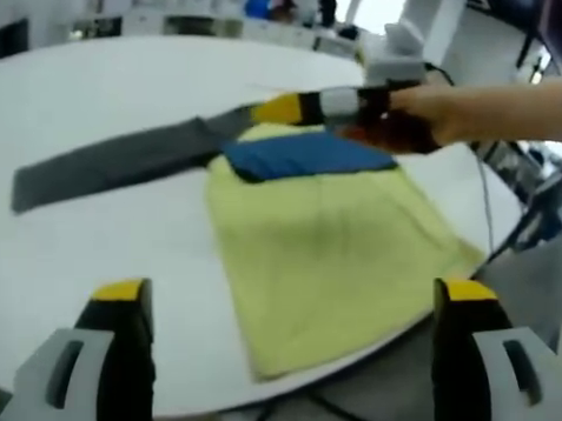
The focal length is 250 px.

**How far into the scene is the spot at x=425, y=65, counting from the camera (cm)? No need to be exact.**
approximately 20 centimeters

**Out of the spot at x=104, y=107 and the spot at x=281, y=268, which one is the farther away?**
the spot at x=104, y=107

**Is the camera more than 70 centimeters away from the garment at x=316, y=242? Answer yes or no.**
no

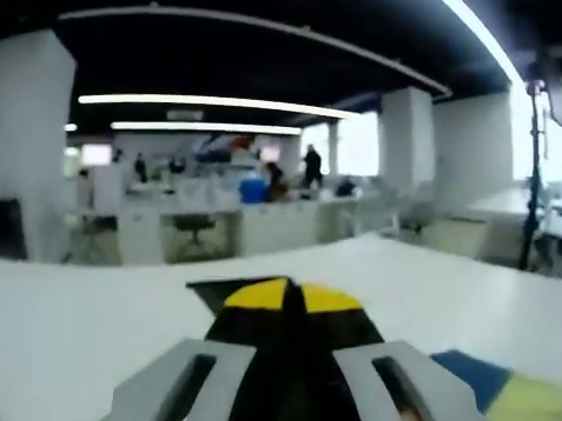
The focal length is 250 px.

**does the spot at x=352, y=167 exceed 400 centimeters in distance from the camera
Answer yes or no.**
yes

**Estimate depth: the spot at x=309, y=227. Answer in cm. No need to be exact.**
approximately 263 centimeters

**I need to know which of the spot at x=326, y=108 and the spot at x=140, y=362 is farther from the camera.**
the spot at x=326, y=108

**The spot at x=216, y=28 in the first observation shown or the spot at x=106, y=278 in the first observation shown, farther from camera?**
the spot at x=216, y=28 in the first observation shown

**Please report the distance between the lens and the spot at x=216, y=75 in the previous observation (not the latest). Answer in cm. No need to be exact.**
approximately 56 centimeters

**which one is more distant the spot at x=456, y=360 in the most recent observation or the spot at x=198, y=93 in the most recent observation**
the spot at x=198, y=93 in the most recent observation

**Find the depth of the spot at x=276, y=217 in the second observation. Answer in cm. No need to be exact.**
approximately 245 centimeters

